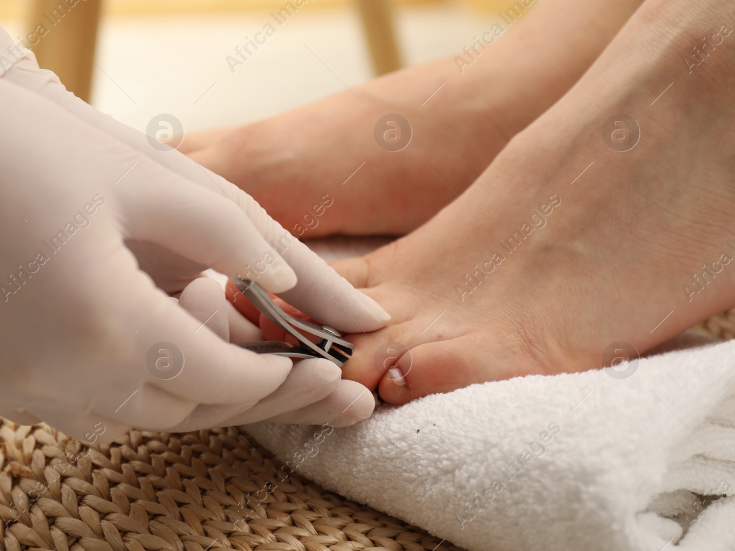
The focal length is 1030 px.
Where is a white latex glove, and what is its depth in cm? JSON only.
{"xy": [160, 264], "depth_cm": 35.2}
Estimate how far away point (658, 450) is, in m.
0.31
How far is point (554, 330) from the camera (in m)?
0.37
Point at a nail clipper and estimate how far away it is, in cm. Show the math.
Pixel: (295, 330)
Edges: (235, 285), (345, 362)
Span in the image = √((345 - 235)² + (362 - 285)²) = 134 px
Physical span ≈ 4.6 cm
Depth = focal length × physical span / span in the image = 1030 × 4.6 / 134 = 35.4 cm
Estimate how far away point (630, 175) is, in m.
0.38
